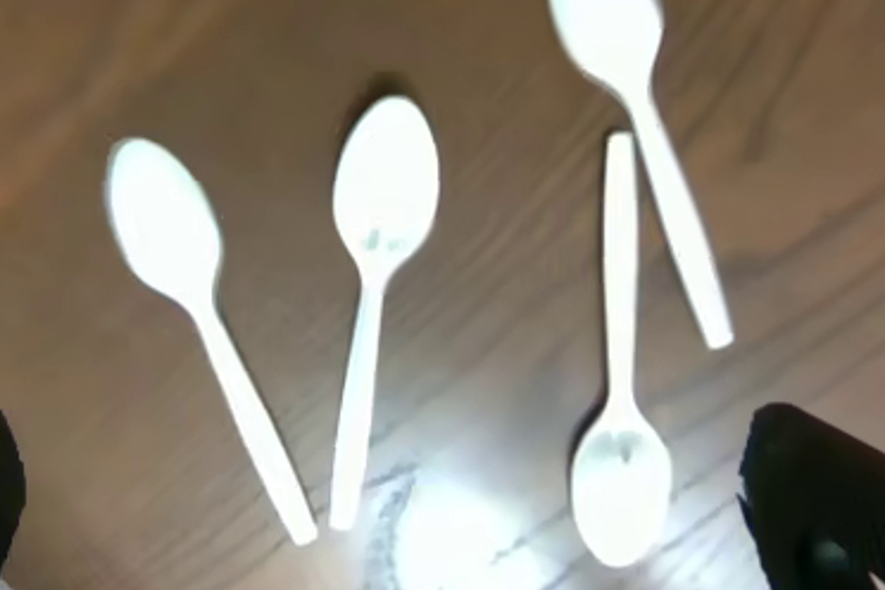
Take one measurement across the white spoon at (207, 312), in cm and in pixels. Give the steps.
Physical size: about 16.9 cm
Endpoints: (122, 142), (316, 530)
Apparent size = sqrt((316 - 122)^2 + (530 - 142)^2) = 434 px
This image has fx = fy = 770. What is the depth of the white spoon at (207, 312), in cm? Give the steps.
Distance = focal length * physical size / apparent size = 770 * 16.9 / 434 = 30.0 cm
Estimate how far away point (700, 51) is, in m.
0.287
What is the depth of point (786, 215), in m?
0.289
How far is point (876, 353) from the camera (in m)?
0.292
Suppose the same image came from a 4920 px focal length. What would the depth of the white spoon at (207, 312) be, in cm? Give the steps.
Distance = focal length * physical size / apparent size = 4920 * 16.9 / 434 = 191.6 cm
